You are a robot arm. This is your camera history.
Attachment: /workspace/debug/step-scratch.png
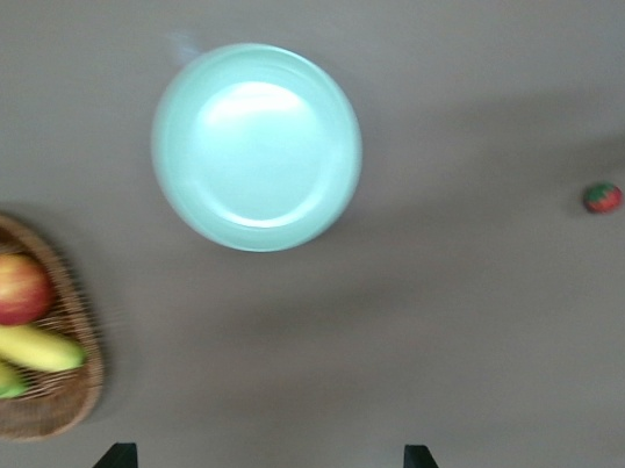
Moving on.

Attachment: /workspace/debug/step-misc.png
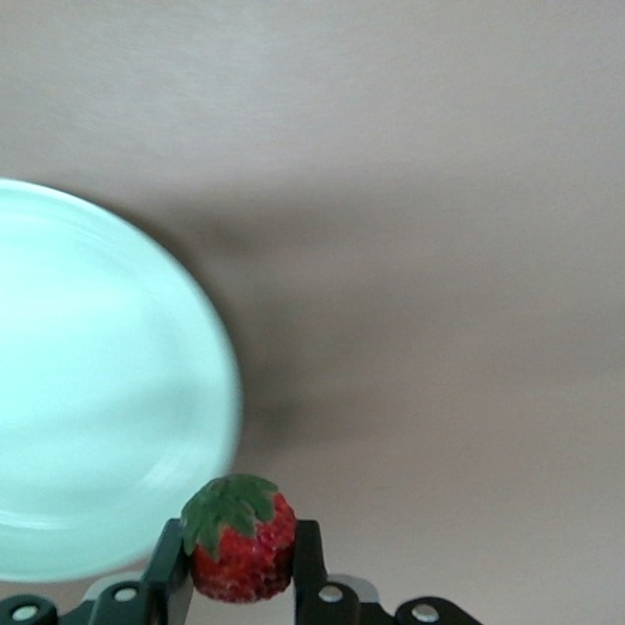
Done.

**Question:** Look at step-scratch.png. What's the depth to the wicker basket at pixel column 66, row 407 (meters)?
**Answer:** 0.538

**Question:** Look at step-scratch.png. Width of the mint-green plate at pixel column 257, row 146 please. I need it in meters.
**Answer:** 0.209

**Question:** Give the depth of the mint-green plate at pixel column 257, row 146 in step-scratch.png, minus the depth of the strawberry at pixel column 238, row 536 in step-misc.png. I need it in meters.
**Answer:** 0.330

